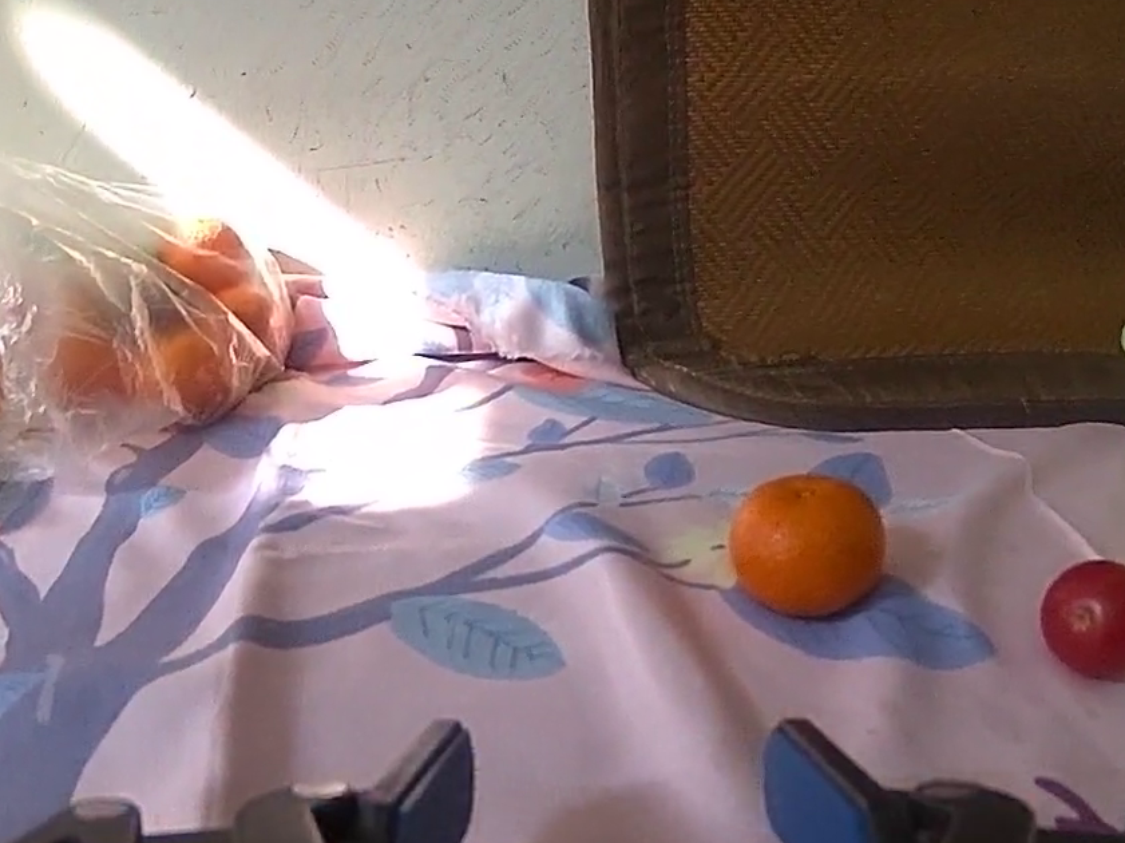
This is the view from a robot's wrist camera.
1. If the robot visits the red tomato located at 1100,617 first and then the orange mandarin located at 805,543, which way does it travel between them, right or left?
Left
2. Suppose someone pokes the brown woven cushion located at 946,35 so it slides left in the picture; does it go toward the centre or away from the centre of the frame?
Toward the centre
3. If the red tomato located at 1100,617 were exchanged with the orange mandarin located at 805,543, would the red tomato located at 1100,617 have to travel rightward in the camera's view?
No
4. Would it be wrong to say the brown woven cushion located at 946,35 is in the left half of the picture?
Yes
